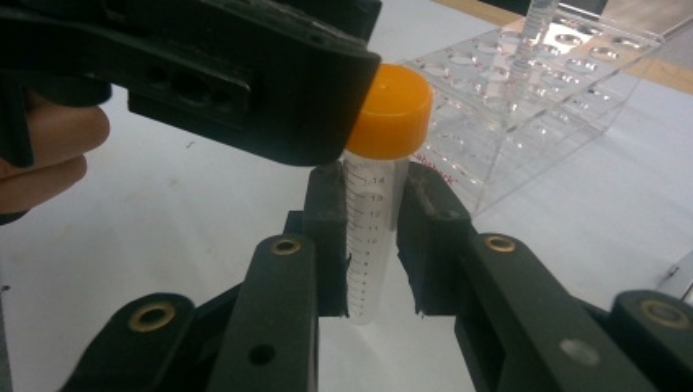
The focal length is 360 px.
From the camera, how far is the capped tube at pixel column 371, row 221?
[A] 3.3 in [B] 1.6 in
A
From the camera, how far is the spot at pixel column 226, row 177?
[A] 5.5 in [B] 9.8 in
B
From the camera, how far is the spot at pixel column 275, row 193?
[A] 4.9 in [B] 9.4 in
B
